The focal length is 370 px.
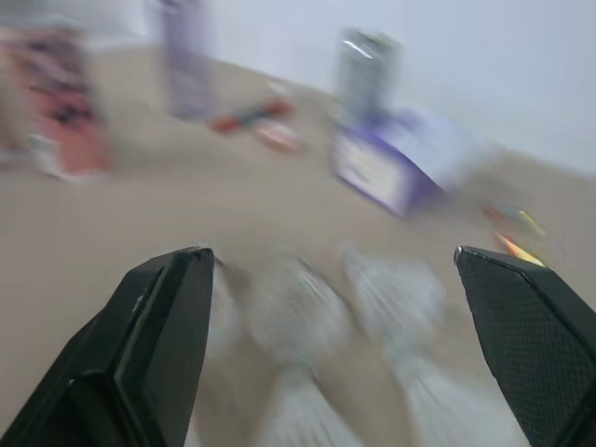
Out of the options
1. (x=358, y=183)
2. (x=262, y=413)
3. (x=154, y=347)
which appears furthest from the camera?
(x=358, y=183)

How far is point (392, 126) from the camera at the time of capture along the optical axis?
1.201ft

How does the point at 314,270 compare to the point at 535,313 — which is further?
the point at 314,270

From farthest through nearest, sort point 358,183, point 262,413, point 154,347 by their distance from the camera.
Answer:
point 358,183, point 262,413, point 154,347

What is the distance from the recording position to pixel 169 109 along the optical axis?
51.6 centimetres

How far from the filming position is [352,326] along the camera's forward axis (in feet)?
0.81

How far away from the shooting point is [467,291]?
3.84 inches

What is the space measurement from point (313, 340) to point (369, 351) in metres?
0.04

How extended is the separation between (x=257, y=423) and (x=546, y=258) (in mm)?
278

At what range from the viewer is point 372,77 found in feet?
1.39

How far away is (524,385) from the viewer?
0.07 meters

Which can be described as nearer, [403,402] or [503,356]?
[503,356]

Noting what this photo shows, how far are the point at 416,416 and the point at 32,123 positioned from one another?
1.316 feet

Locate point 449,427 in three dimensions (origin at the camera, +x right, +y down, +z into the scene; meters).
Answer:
(0.081, 0.109, 0.193)

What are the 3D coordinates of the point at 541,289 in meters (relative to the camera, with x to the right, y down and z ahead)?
(0.047, 0.012, 0.070)

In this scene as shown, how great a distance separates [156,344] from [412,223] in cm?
31.6

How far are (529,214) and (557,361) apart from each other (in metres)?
0.36

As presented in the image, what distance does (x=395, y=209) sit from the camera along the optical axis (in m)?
0.36

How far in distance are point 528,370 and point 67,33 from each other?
0.42 metres

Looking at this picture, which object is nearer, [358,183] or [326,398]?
[326,398]

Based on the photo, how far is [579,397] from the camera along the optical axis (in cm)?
6.0

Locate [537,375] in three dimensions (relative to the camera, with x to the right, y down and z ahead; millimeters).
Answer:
(46, 29, 69)

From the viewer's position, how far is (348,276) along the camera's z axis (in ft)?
0.92
